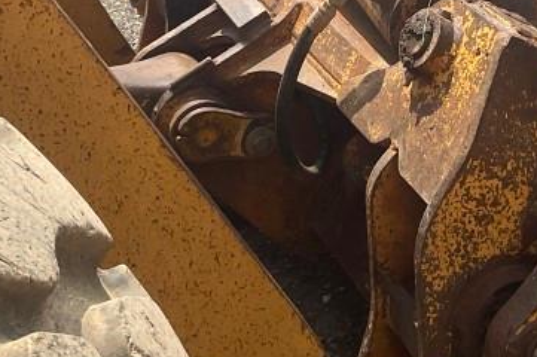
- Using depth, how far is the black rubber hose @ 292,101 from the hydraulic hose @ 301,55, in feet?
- 0.5 ft
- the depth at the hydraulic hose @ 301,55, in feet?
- 9.3 ft
